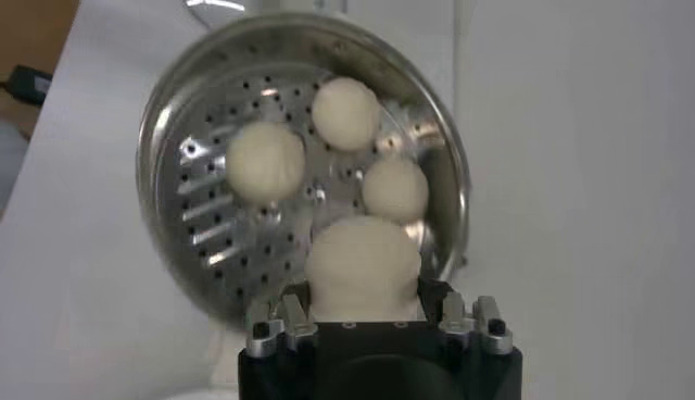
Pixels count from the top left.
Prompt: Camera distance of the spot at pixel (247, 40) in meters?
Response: The depth is 0.324 m.

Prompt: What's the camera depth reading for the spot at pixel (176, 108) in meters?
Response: The camera is 0.308 m from the spot at pixel (176, 108).

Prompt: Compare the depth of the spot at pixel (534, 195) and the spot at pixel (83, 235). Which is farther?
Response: The spot at pixel (534, 195) is further.

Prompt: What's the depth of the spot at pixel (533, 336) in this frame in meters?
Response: 0.511 m.

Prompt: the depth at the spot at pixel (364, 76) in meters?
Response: I'd say 0.389 m.

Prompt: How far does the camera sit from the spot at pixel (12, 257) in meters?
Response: Looks like 0.381 m.

